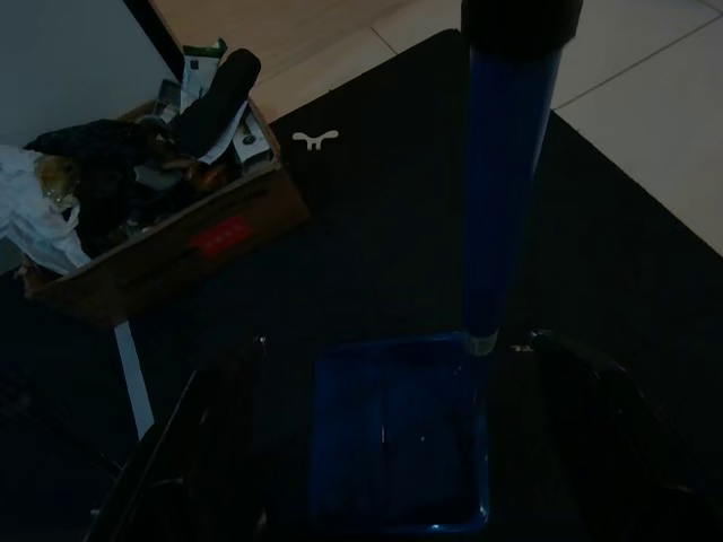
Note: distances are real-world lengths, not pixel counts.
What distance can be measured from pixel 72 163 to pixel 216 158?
0.703ft

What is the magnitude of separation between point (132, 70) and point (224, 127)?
0.186 meters

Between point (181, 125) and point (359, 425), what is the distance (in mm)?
570

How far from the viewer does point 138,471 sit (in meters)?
0.069

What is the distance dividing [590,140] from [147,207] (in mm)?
780

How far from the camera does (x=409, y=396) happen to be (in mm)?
664

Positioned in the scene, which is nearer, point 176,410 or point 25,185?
point 176,410

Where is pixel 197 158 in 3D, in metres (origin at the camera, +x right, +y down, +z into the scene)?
(-0.273, -0.170, 0.769)

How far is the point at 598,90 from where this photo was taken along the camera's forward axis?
0.915 m

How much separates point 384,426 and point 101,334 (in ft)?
1.707

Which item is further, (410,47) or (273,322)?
(410,47)

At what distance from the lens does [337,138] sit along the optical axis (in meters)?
0.936

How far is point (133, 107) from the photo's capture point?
32.49 inches

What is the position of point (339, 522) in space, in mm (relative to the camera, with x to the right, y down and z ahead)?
(-29, 349, 611)

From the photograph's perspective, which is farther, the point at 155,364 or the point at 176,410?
the point at 155,364

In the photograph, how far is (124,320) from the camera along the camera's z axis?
811 millimetres

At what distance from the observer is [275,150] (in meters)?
0.711

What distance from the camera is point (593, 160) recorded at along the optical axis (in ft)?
2.656

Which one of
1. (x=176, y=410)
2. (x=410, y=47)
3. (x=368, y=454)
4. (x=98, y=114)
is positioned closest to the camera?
(x=176, y=410)

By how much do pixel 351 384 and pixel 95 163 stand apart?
528 mm

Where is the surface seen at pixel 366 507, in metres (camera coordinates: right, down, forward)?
(0.007, 0.331, 0.614)

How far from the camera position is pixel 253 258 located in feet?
2.705

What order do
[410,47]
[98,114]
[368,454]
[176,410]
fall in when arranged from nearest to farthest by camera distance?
[176,410], [368,454], [98,114], [410,47]
